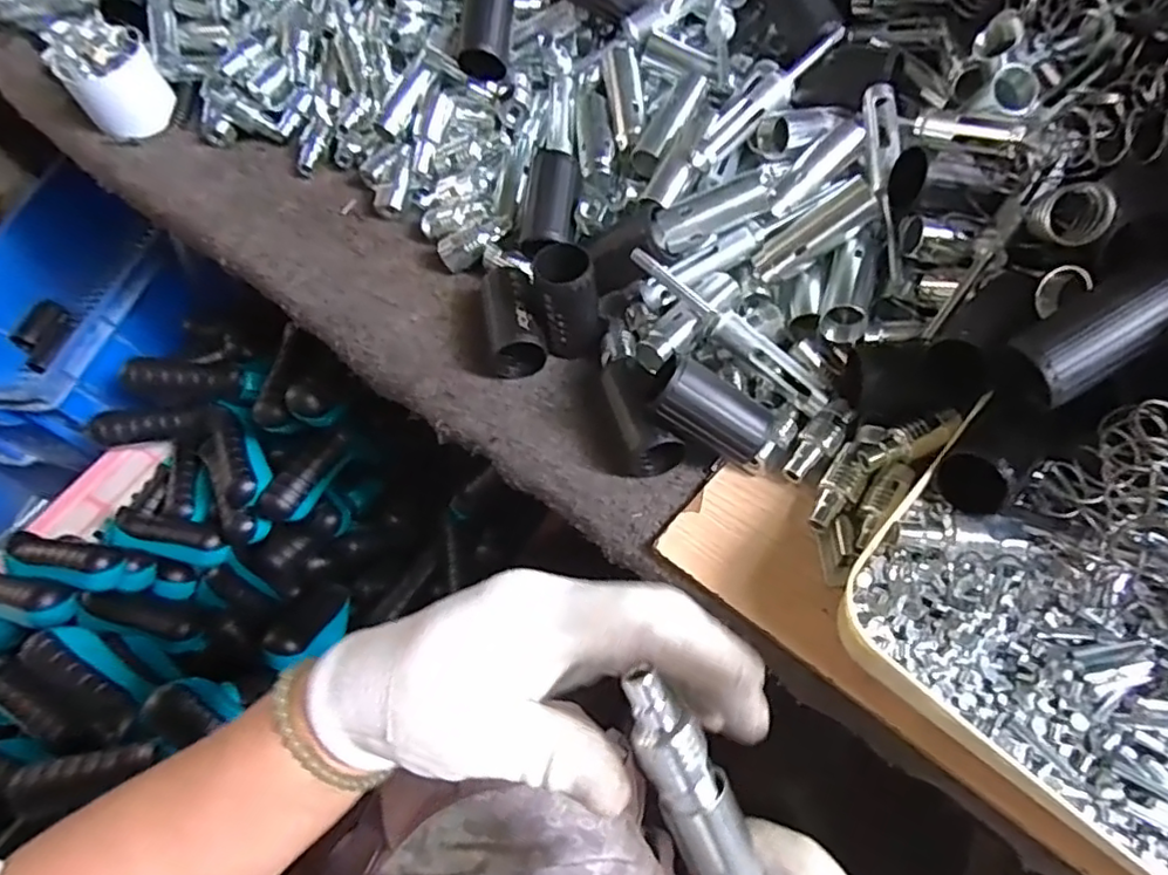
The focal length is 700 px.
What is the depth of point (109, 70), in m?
0.503
